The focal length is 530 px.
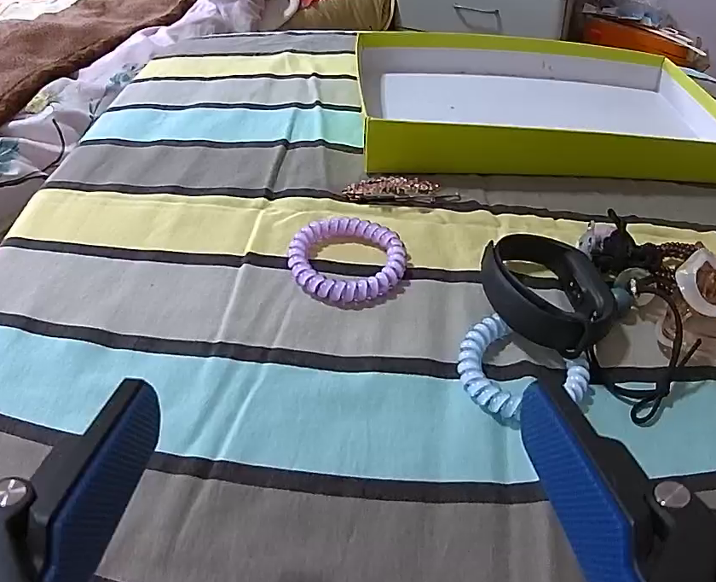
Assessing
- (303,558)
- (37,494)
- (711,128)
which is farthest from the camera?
(711,128)

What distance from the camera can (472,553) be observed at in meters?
0.152

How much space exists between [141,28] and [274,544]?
2.353 ft

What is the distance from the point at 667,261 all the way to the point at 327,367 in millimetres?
175

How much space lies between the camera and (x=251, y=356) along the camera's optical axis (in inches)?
8.10

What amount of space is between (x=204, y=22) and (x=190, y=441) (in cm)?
64.7

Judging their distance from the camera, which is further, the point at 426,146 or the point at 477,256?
the point at 426,146

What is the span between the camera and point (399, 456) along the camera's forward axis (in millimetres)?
178

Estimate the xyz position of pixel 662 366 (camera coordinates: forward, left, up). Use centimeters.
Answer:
(20.2, -13.4, -3.6)

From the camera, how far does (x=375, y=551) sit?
153 mm

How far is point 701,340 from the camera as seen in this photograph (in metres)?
0.193

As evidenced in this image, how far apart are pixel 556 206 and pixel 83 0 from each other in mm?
984

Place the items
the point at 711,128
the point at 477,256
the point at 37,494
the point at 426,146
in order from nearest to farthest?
the point at 37,494 → the point at 477,256 → the point at 426,146 → the point at 711,128

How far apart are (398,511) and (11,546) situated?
0.127 meters

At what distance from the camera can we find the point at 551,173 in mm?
295

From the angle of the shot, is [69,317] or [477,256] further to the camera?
[477,256]

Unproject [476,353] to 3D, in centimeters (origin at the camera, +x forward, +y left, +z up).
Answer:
(20.0, -4.6, -2.5)

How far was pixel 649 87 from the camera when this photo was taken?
39.5 centimetres

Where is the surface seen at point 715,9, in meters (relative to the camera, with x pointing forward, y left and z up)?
(1.066, -1.028, 0.757)

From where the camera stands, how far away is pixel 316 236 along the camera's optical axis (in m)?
0.251

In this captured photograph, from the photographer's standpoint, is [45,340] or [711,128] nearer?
[45,340]

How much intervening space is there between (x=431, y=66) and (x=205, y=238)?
0.245 metres

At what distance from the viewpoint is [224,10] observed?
26.65 inches
